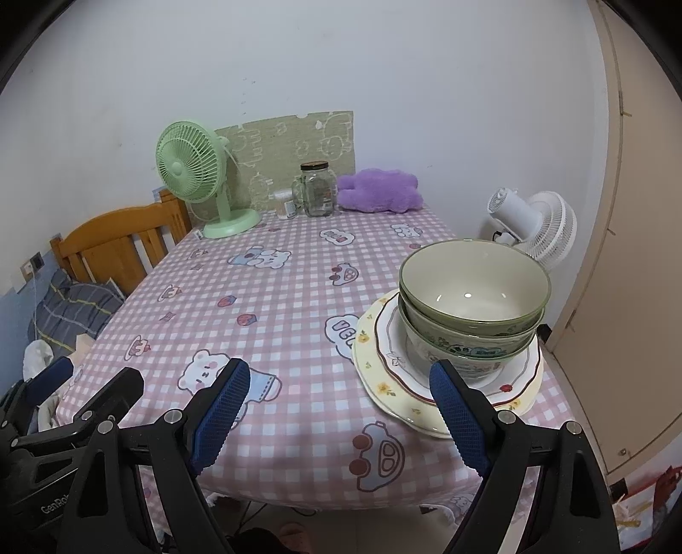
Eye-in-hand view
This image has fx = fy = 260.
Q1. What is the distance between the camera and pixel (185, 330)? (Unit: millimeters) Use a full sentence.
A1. From where the picture was taken, pixel (185, 330) is about 336 millimetres away.

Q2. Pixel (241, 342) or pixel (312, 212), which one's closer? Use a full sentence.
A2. Of pixel (312, 212) and pixel (241, 342), the one in front from the camera's view is pixel (241, 342).

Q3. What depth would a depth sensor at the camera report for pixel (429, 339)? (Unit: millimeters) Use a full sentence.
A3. Relative to the camera, pixel (429, 339) sits at a depth of 173 millimetres.

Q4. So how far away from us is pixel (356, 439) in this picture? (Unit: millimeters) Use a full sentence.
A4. As far as I can tell, pixel (356, 439) is 208 millimetres from the camera.

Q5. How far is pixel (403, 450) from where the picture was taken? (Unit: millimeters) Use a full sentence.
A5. Pixel (403, 450) sits 194 millimetres from the camera.

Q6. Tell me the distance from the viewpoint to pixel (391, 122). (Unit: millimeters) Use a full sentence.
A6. From the viewpoint of this photo, pixel (391, 122) is 599 millimetres away.

